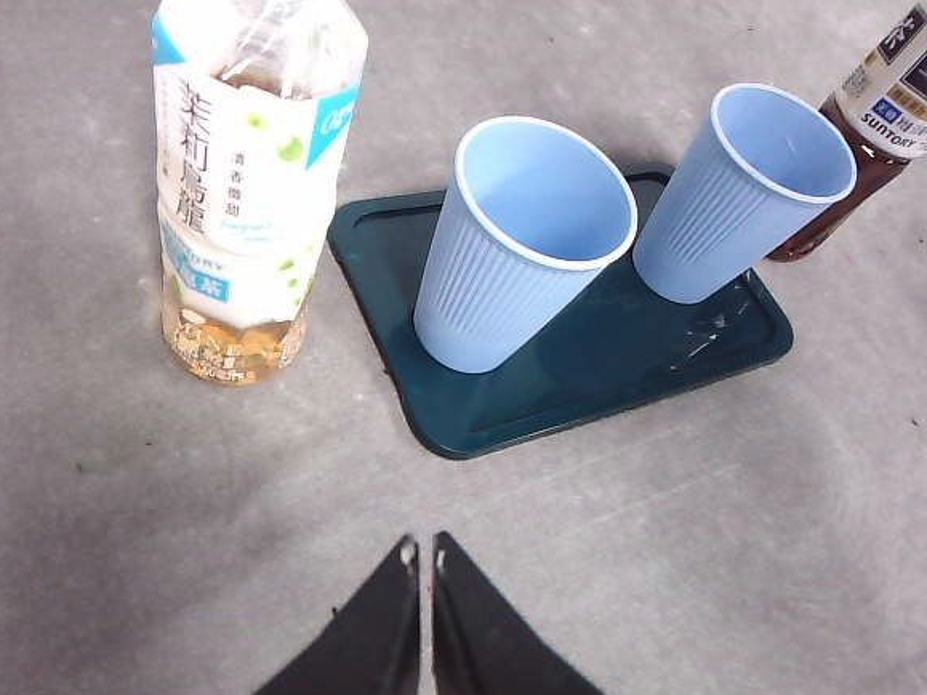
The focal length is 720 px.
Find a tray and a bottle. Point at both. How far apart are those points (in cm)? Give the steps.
Tray: at (623, 349), depth ≈ 42.2 cm
Bottle: at (879, 108), depth ≈ 40.2 cm
Gap in the image plane ≈ 18.9 cm
Depth gap = 42.2 − 40.2 = 2.0 cm
Total distance = √(gap in the image plane² + depth gap²) = √(18.9² + 2.0²) = 19.0 cm
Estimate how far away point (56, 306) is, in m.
0.338
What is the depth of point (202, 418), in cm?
33.2
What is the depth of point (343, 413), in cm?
35.4
